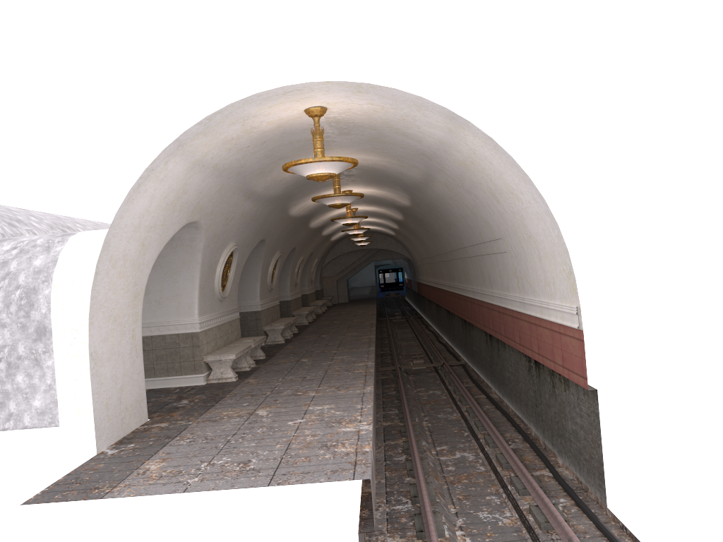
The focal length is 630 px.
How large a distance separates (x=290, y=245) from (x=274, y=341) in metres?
4.22

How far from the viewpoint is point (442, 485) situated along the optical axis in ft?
27.7

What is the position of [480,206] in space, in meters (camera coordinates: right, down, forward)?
(1.96, -1.06, 10.32)

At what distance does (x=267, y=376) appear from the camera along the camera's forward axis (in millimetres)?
11811

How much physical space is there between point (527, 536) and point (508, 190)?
417cm

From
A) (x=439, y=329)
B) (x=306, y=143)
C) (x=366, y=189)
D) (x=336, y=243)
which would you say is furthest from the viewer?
(x=336, y=243)

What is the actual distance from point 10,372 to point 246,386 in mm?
3650

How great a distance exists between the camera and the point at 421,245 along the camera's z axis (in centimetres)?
2521

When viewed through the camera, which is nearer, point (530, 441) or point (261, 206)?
point (530, 441)

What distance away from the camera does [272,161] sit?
10.6m

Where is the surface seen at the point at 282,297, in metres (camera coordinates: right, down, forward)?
(-2.98, 0.99, 23.49)

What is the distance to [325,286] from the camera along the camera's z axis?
124ft

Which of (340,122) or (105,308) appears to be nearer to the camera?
(105,308)

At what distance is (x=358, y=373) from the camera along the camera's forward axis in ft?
36.9

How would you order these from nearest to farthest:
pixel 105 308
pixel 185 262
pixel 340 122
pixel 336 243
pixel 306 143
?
1. pixel 105 308
2. pixel 340 122
3. pixel 306 143
4. pixel 185 262
5. pixel 336 243

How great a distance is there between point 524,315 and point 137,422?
5.89 m

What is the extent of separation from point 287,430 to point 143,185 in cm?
337

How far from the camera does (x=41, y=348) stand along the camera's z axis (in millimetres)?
8830

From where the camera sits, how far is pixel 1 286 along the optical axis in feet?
29.4

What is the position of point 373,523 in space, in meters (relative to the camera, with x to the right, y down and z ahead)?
(0.11, 2.30, 5.72)

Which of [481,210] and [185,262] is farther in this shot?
[185,262]

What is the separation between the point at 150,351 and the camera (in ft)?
37.7

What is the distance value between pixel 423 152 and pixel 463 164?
3.41 feet
